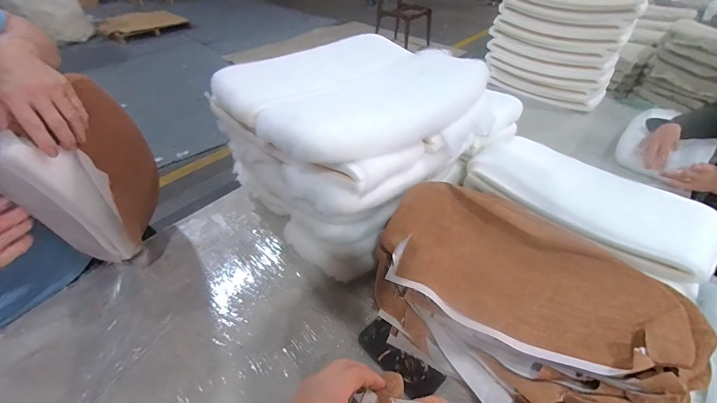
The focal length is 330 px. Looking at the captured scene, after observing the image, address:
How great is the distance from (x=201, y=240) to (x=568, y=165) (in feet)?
2.998

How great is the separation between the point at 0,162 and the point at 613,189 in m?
1.065

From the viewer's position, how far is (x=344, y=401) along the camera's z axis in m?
0.350

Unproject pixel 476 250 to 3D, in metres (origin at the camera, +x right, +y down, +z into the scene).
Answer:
(0.204, 0.085, 0.577)

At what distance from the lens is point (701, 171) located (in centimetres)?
89.2

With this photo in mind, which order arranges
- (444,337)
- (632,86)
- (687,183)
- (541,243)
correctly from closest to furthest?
(444,337), (541,243), (687,183), (632,86)

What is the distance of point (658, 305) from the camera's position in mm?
500

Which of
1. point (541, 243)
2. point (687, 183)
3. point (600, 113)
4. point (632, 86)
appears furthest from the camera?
point (632, 86)

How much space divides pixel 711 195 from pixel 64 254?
1660 millimetres

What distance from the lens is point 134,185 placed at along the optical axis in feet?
2.379

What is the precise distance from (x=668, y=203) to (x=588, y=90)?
78.9 centimetres

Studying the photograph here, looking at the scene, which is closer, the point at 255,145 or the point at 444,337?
the point at 444,337

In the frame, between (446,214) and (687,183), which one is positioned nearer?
(446,214)

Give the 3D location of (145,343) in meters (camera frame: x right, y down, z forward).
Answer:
(-0.421, 0.280, 0.658)

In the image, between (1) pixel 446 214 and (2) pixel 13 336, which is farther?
(2) pixel 13 336

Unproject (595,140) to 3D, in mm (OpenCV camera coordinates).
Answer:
(832, -215, 1168)

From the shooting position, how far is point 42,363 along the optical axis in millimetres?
640

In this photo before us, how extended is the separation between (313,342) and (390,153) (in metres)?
0.403

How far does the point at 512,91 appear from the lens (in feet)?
4.771

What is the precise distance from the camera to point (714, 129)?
1.032 meters

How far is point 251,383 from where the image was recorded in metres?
0.610

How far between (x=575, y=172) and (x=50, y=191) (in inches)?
40.10

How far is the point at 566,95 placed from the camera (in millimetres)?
1314
